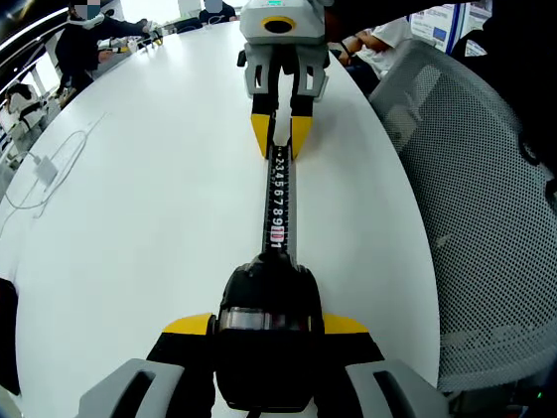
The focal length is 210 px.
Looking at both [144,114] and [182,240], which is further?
[144,114]

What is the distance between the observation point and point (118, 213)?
199 mm

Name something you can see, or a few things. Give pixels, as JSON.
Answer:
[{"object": "mesh chair", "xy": [476, 206]}, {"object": "black tape measure case", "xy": [269, 325]}]

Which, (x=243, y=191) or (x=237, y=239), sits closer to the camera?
(x=237, y=239)

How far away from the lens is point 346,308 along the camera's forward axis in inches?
6.02

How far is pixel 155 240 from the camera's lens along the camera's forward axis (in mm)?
182

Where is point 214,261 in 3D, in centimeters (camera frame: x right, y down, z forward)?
(-5.5, 4.6, 17.3)

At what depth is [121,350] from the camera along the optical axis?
0.391ft

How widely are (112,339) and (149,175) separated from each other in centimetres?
19.8

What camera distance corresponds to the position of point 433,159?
0.22 m

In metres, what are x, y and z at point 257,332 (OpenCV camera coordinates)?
(-0.008, 0.047, 0.070)

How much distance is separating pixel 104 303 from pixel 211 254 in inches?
5.26

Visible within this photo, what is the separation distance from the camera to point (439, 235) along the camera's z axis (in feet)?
0.64

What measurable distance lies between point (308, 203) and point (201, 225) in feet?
0.35

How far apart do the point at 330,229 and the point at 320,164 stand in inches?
3.26

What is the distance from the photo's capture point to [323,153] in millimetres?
243

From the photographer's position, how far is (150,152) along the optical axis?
0.835 ft

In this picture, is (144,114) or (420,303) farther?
(144,114)
